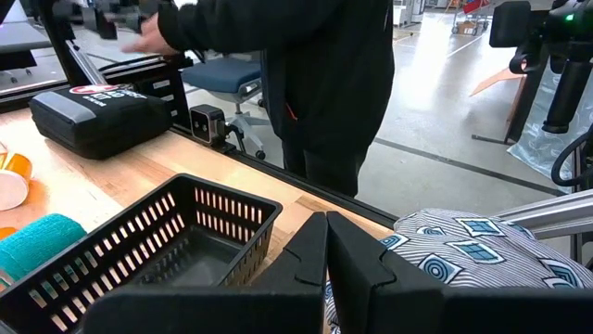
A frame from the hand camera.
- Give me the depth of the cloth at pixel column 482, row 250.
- Approx. 17.5 centimetres.
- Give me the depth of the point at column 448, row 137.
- Approx. 206.4 centimetres.
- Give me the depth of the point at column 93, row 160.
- Approx. 39.9 centimetres.
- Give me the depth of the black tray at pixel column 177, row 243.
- Approx. 27.1 centimetres.
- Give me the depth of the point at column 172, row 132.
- Approx. 46.6 centimetres.
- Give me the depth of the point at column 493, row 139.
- Approx. 203.4 centimetres.
